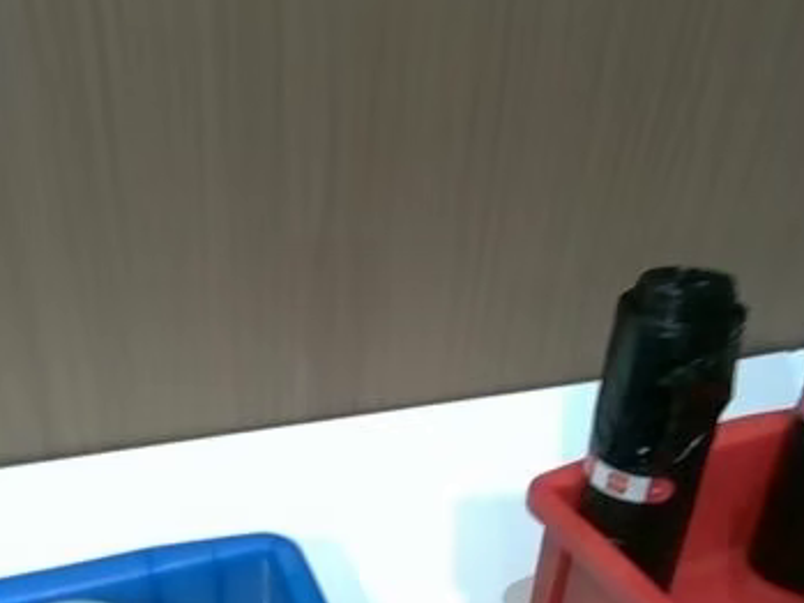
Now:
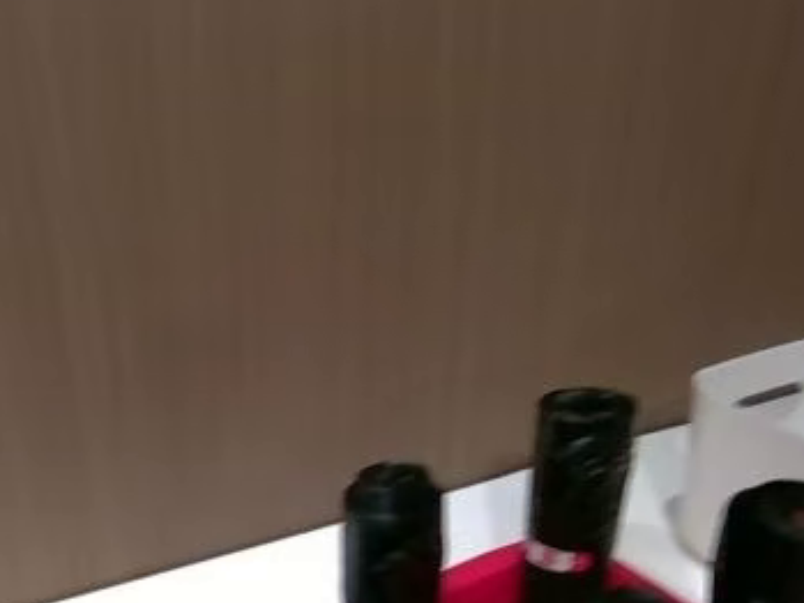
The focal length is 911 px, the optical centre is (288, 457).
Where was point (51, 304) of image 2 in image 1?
[273, 89]
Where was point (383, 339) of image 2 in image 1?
[631, 176]
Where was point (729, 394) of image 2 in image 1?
out of view
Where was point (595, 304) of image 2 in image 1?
out of view
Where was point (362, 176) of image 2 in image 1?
out of view
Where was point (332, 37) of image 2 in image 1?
out of view
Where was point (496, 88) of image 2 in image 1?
out of view
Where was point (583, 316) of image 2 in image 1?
out of view
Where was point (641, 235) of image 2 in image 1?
out of view
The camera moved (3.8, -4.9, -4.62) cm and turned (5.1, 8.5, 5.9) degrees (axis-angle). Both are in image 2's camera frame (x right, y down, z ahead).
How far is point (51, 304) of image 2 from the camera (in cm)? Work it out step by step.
Match in image 1: (273, 89)
Lens distortion: small
Without the rotation = (273, 89) rotated by (-5.1, -8.5, -5.9) degrees = (106, 185)
Disparity in y = 185 - 304 = -119 px
Pixels from centre = 185 - 457 = -272 px
Depth = (focal length · move down - pixels from centre · move ahead) / disparity = (911 · (-4.9) - (-272) · (-4.62)) / (-119) = (-4463.9 - 1256.64) / (-119) = -5720.54 / (-119) = 48.1 cm
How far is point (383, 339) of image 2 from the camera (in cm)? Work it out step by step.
Match in image 1: (631, 176)
Lens distortion: small
Without the rotation = (631, 176) rotated by (-5.1, -8.5, -5.9) degrees = (454, 247)
Disparity in y = 247 - 339 = -92 px
Pixels from centre = 247 - 457 = -210 px
Depth = (focal length · move down - pixels from centre · move ahead) / disparity = (911 · (-4.9) - (-210) · (-4.62)) / (-92) = (-4463.9 - 970.2) / (-92) = -5434.1 / (-92) = 59.1 cm
